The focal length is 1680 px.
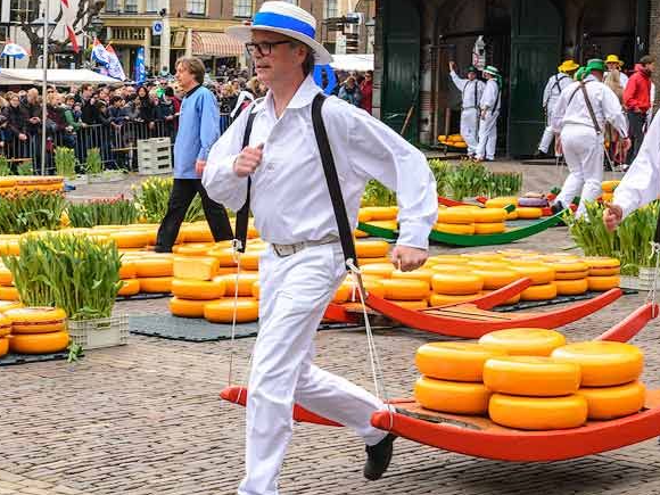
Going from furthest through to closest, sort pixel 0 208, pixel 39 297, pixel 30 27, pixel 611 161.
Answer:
1. pixel 30 27
2. pixel 611 161
3. pixel 0 208
4. pixel 39 297

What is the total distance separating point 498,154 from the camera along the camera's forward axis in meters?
34.1

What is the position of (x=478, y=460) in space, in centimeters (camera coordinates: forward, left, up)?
(798, -71, -101)

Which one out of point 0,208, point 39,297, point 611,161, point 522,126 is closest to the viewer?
point 39,297

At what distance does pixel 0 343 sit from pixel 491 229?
25.6ft

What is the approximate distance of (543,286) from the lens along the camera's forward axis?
13.6 m

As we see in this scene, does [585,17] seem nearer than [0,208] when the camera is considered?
No

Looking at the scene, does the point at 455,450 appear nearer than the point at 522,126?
Yes

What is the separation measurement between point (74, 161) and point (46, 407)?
18326 millimetres

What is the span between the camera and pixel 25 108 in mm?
29295

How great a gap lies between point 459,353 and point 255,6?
6536cm

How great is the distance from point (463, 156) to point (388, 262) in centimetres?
2088

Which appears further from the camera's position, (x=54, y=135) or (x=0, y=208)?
(x=54, y=135)

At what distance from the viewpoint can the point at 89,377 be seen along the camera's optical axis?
10.3 meters

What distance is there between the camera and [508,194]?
20.3 metres

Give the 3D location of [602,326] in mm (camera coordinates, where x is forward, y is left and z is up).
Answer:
(12635, -2053, -591)

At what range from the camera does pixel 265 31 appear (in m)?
6.97

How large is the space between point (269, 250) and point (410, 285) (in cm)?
510

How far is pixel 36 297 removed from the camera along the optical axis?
11567 millimetres

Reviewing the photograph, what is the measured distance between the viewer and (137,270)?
1399cm

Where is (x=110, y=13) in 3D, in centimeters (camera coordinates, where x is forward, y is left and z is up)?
(7512, 978, 1046)

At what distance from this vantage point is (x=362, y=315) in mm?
12271

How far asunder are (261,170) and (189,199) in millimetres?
7964
